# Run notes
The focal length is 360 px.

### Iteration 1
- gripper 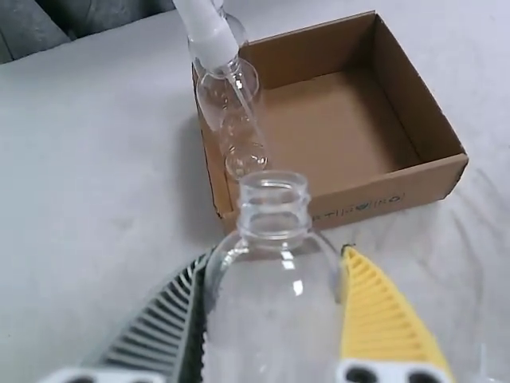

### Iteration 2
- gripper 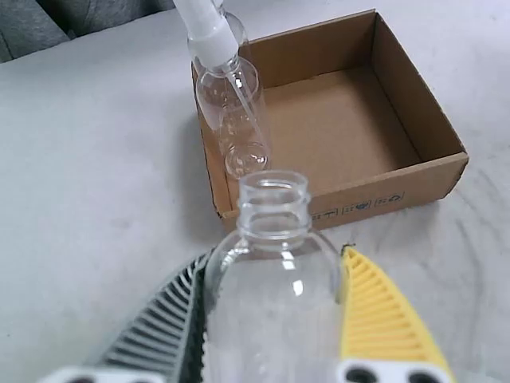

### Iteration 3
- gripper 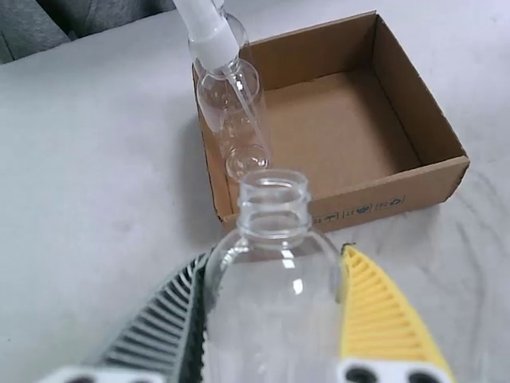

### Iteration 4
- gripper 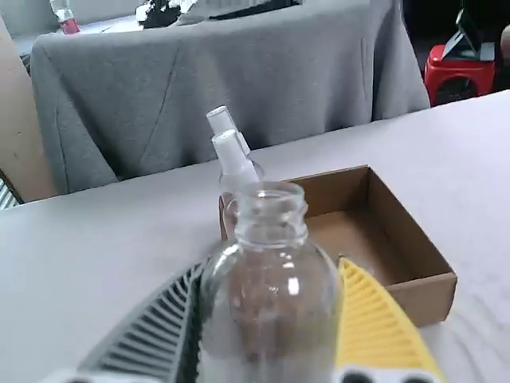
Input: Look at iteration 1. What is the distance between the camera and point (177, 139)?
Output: 31.5 centimeters
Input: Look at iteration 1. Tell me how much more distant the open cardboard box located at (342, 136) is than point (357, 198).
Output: 6.8 centimeters
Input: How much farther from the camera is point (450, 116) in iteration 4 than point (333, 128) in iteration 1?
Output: 21.4 centimeters
